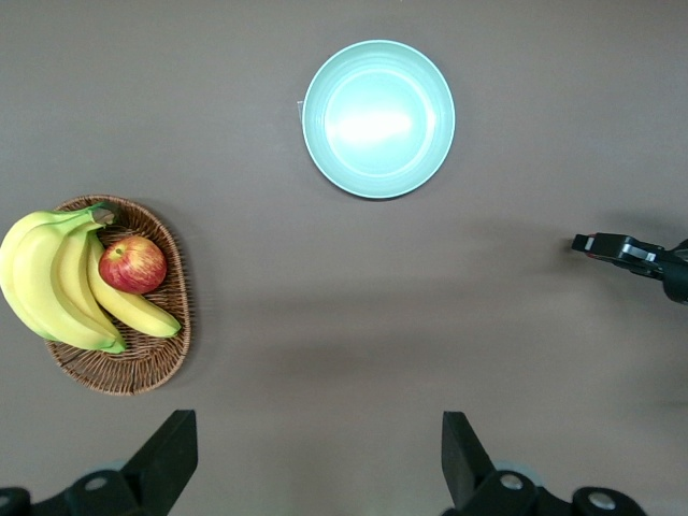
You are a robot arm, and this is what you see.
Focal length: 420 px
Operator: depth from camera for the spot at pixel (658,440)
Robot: It's roughly 62.9 cm from the lens.
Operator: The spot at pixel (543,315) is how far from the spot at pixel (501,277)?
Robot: About 8.5 cm.
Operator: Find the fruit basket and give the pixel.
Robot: (141,367)
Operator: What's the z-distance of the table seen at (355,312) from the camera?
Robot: Maybe 59.6 cm.
